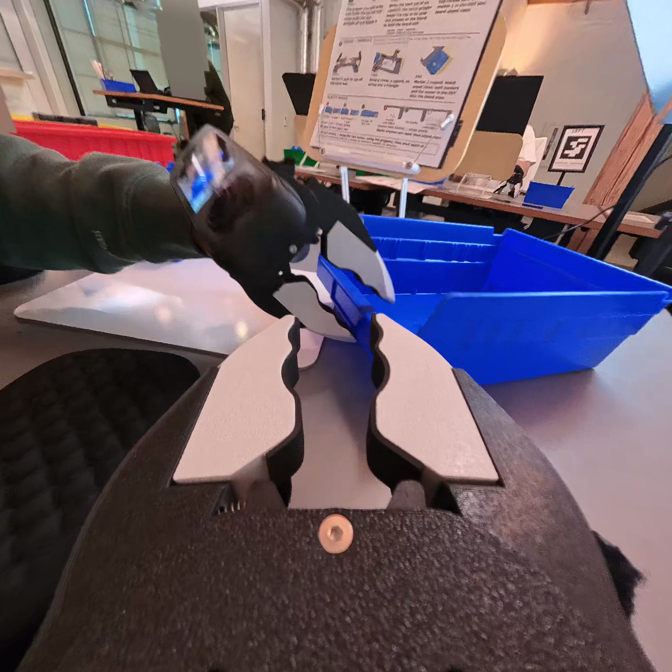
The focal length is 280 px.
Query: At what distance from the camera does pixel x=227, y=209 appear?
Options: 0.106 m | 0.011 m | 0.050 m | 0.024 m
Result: 0.106 m
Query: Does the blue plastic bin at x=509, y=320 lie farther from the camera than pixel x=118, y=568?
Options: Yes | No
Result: Yes
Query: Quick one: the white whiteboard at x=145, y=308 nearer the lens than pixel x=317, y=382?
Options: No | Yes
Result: No
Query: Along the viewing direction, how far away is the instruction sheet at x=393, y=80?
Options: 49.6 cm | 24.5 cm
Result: 49.6 cm
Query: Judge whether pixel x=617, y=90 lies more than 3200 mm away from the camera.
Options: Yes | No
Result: Yes
